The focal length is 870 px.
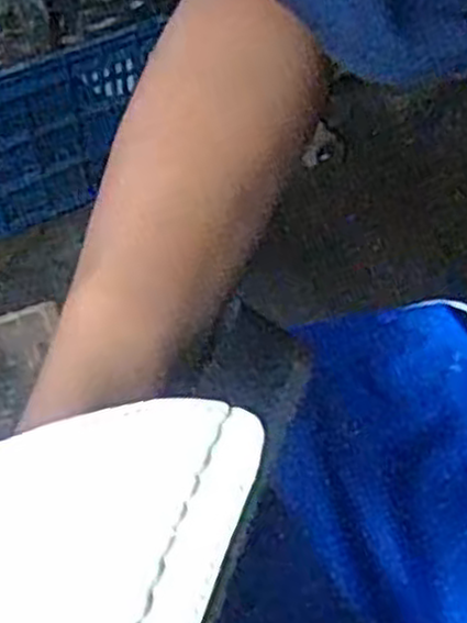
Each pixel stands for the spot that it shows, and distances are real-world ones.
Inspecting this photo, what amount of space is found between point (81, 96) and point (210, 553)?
1.09 meters

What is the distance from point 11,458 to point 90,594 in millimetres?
36

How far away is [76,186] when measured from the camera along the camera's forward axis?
4.371 ft

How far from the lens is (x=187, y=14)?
13.77 inches

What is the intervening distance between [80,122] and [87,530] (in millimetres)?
1114

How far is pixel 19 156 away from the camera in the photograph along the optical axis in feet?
4.11

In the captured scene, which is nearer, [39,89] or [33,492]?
[33,492]

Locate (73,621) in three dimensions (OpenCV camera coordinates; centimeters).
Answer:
(-3.6, 6.9, 20.0)

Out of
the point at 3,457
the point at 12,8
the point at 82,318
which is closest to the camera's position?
the point at 3,457

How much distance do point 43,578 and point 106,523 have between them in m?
0.02

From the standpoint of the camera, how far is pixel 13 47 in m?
1.14

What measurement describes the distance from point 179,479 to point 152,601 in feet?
0.11

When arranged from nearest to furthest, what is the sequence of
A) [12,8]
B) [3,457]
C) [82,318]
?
[3,457] < [82,318] < [12,8]

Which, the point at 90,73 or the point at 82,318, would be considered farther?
the point at 90,73

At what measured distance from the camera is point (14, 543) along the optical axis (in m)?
0.20

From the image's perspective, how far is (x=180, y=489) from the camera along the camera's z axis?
0.757 feet

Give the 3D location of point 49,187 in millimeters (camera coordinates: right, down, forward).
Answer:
(-284, -192, 1316)

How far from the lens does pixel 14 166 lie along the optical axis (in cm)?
126.2

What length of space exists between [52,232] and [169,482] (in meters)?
1.18

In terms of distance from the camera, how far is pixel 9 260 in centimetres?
136.3

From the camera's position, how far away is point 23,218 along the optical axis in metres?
1.34

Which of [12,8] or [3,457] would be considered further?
[12,8]

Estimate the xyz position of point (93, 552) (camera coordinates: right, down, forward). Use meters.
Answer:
(-0.033, 0.057, 0.211)
